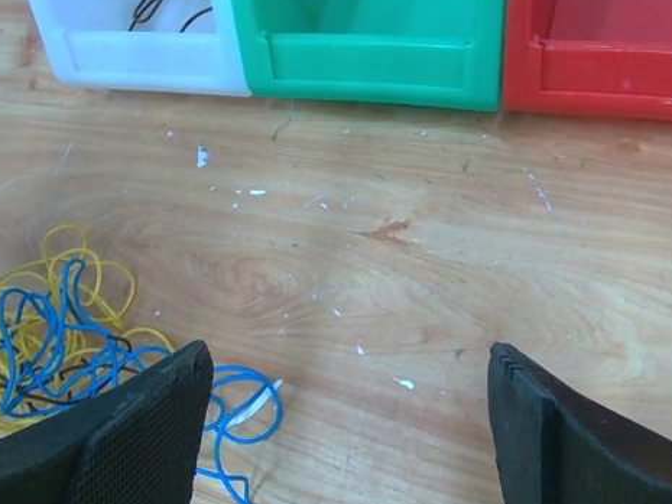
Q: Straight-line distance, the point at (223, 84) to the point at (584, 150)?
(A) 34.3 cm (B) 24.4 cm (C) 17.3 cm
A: C
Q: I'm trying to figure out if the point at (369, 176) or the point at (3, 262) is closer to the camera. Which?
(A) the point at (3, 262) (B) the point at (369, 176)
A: B
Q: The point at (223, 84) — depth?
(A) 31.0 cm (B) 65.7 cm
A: A
